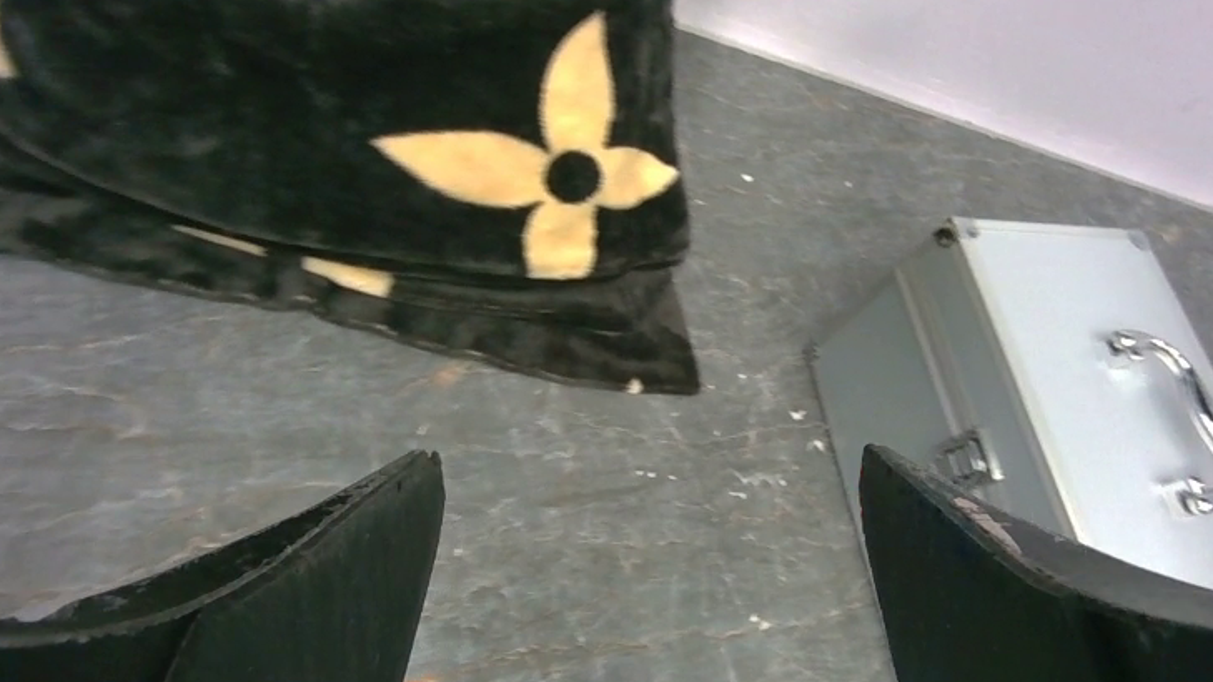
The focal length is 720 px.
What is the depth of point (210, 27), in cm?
29.9
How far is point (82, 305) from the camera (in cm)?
37.4
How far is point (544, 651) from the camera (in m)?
0.377
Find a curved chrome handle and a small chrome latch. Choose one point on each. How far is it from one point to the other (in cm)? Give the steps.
Curved chrome handle: at (1203, 498), depth: about 34.9 cm
Small chrome latch: at (967, 466), depth: about 36.8 cm
Difference in the image plane: about 10.9 cm
Depth difference = 36.8 - 34.9 = 1.9 cm
Total distance = sqrt(difference in the image plane^2 + depth difference^2) = sqrt(10.9^2 + 1.9^2) = 11.1 cm
